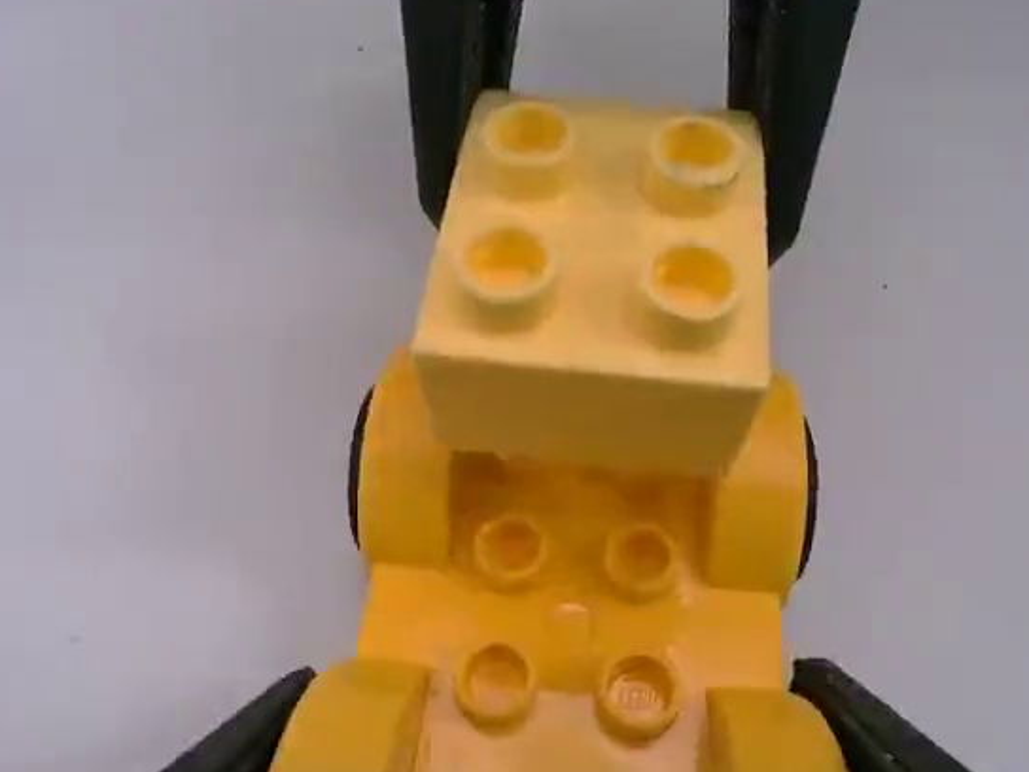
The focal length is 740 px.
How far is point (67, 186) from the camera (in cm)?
17.0
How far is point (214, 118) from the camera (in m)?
0.19
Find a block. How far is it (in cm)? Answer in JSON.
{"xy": [591, 333], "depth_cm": 6.7}
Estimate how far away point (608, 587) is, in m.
0.09
